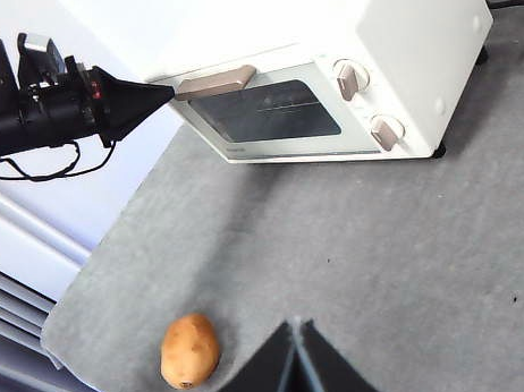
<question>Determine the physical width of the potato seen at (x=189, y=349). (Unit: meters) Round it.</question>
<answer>roughly 0.06 meters</answer>
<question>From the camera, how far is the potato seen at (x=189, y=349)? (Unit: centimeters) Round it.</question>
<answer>roughly 56 centimeters</answer>
